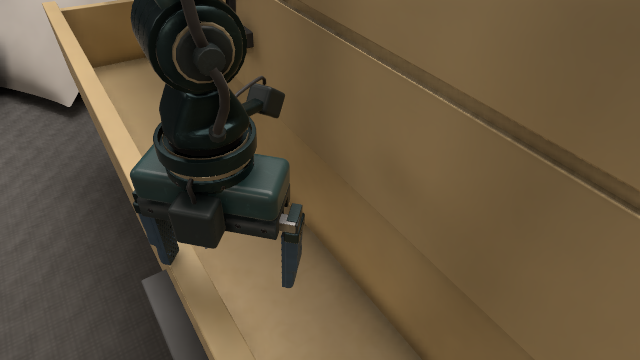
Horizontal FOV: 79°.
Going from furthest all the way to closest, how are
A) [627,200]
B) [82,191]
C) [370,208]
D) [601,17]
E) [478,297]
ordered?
[82,191] → [370,208] → [478,297] → [627,200] → [601,17]

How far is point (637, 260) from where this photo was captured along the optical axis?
0.227m

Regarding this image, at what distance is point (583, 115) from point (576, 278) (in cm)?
11.3

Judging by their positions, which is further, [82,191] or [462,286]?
[82,191]

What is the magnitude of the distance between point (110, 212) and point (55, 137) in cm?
42.7

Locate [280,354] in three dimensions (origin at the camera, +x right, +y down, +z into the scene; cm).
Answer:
(-4.9, 21.5, 48.0)

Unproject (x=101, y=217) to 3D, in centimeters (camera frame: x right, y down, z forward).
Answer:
(-56.0, 9.6, 99.9)

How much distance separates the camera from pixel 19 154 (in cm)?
116.5

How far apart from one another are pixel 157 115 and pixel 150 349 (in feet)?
1.575

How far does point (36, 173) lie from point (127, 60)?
427 mm

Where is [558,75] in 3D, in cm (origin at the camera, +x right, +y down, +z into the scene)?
(13.9, -6.1, 22.6)

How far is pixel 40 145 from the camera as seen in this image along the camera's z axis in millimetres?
1201

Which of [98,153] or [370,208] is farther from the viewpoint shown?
[98,153]

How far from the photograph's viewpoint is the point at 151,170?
283 mm

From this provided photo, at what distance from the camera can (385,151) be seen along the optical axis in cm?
38.6

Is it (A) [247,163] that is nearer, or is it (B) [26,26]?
(A) [247,163]

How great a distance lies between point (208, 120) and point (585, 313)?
0.929ft

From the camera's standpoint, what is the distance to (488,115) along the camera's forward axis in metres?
0.282

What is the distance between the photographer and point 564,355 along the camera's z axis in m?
0.294

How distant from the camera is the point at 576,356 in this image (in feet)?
0.937

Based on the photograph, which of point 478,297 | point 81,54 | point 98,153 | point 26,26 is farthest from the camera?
point 26,26

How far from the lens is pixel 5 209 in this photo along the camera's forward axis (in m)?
1.003

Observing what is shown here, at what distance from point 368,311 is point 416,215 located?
0.208 meters
